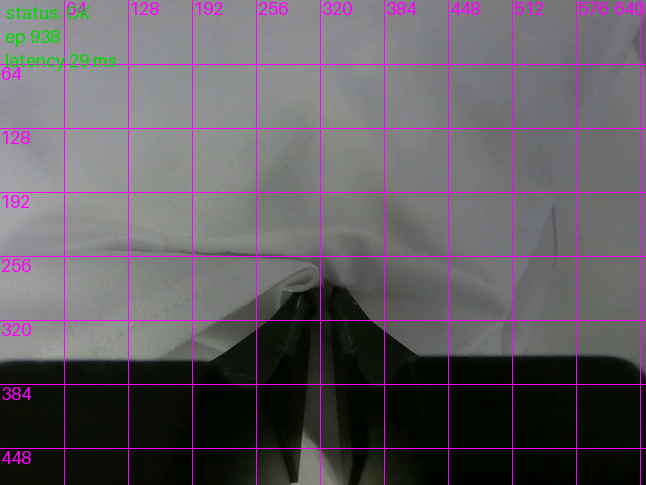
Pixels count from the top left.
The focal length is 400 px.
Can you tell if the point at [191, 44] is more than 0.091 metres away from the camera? Yes
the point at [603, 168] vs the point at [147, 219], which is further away The point at [603, 168]
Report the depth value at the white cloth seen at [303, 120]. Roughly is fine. About 0.14 metres
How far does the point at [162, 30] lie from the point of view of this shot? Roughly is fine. About 0.13 metres
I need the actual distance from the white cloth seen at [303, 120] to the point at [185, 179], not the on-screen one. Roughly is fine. About 0.05 metres
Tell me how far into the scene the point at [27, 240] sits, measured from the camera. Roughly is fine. About 0.13 metres
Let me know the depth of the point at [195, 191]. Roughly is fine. About 0.14 metres
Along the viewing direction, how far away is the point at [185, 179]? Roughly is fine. About 0.14 metres
